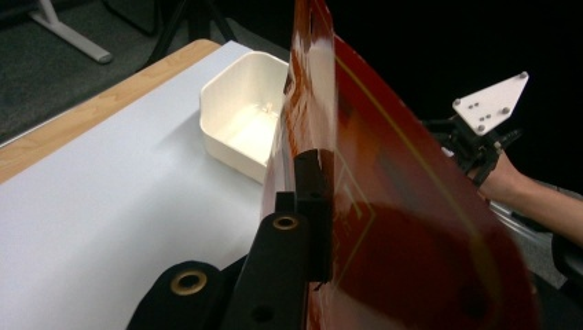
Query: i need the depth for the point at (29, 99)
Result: 116.4 centimetres
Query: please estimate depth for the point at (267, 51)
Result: 158.6 centimetres
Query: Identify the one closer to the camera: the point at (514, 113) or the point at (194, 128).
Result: the point at (194, 128)
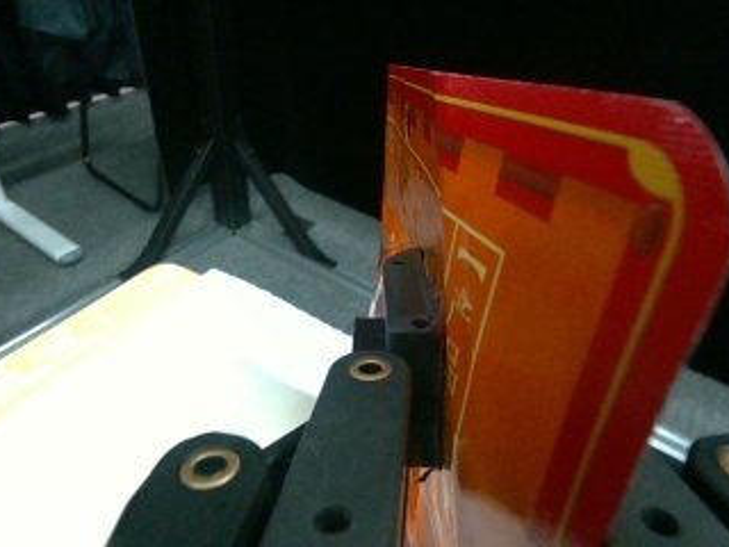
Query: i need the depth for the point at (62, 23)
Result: 155.9 centimetres
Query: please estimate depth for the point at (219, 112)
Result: 124.7 centimetres
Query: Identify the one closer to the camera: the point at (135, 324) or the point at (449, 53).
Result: the point at (135, 324)
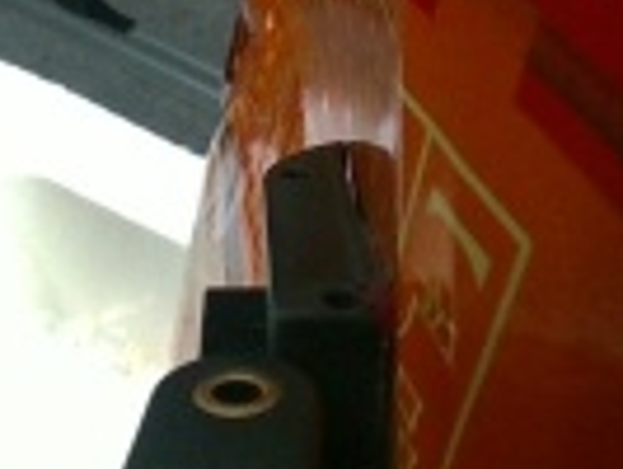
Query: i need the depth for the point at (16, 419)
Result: 41.4 centimetres
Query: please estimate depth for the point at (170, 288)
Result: 39.6 centimetres
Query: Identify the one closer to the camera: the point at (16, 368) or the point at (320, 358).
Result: the point at (320, 358)
